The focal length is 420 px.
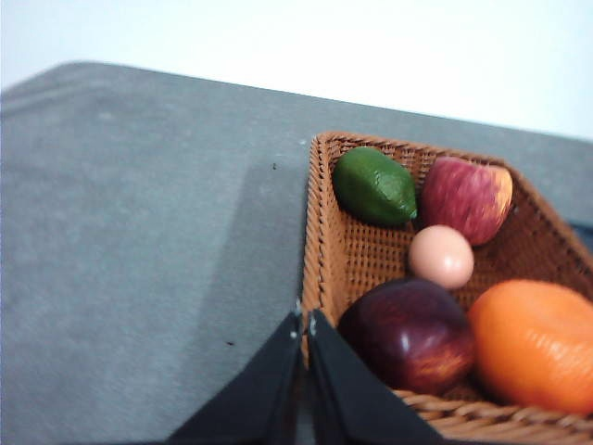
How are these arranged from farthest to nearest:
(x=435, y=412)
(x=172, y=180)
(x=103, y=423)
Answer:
(x=172, y=180) → (x=103, y=423) → (x=435, y=412)

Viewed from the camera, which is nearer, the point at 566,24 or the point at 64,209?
the point at 64,209

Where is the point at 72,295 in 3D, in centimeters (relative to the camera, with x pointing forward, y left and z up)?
(26.9, 15.0, -4.7)

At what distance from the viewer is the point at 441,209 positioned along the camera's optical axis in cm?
34.1

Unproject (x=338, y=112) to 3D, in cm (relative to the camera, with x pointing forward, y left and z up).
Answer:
(65.6, -4.7, 17.0)

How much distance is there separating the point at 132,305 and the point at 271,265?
0.336 feet

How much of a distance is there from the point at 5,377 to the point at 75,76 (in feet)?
1.674

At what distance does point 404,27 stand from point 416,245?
1.520 ft

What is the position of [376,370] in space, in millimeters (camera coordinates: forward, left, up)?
(199, -32, -70)

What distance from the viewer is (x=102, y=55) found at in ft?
2.200

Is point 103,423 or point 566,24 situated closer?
point 103,423

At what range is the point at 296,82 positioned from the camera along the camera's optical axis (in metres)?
0.691

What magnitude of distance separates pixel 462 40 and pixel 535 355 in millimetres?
579

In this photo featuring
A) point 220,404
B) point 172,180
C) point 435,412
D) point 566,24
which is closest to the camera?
point 220,404

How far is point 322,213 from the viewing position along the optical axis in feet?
0.901

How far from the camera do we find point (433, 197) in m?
0.346

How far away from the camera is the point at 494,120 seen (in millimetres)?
724

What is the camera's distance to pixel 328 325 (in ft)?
0.375

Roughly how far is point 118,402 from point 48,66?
0.660 m

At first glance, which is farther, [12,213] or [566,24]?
[566,24]

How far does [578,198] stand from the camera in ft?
1.717

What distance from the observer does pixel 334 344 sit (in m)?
0.103

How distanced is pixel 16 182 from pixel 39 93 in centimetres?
22.6
